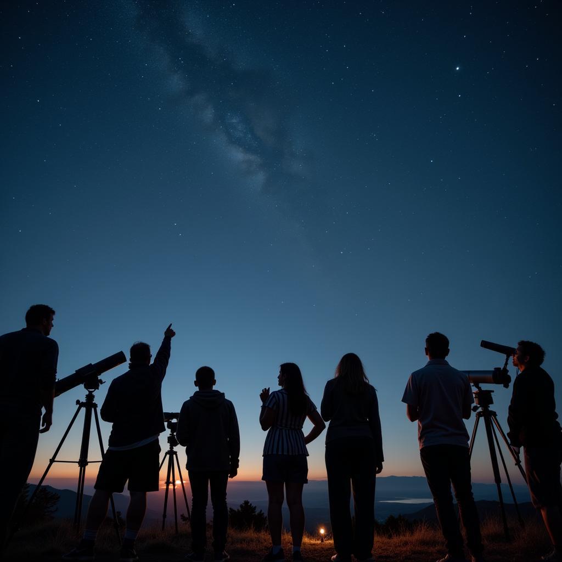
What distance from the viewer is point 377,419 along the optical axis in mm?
4305

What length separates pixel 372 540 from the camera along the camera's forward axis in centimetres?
387

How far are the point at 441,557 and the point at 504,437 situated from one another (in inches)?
85.8

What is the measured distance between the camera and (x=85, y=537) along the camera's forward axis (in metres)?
4.16

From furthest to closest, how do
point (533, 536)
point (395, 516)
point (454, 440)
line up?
point (395, 516) → point (533, 536) → point (454, 440)

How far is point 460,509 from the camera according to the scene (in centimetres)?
396

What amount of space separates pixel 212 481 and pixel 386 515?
7070mm

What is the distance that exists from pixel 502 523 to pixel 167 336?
6.39 metres

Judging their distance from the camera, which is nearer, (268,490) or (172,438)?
(268,490)

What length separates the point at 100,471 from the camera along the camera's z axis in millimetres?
4355

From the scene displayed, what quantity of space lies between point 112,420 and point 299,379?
7.10 feet

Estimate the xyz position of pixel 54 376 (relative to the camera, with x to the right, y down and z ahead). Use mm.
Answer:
(-2154, 911, 3898)

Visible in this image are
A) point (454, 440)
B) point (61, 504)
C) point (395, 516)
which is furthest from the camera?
point (61, 504)

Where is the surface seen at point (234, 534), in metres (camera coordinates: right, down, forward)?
(-0.87, 4.76, 7.70)

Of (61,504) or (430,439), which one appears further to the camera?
(61,504)

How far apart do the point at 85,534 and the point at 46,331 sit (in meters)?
2.12

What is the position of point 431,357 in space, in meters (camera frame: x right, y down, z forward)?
(1.67, 0.84, 4.55)

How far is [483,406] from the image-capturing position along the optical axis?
264 inches

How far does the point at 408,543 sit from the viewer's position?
639cm

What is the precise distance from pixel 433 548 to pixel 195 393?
4.34m

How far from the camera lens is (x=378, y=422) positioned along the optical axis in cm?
430

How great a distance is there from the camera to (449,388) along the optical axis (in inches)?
167

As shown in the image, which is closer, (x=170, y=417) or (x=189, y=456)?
(x=189, y=456)
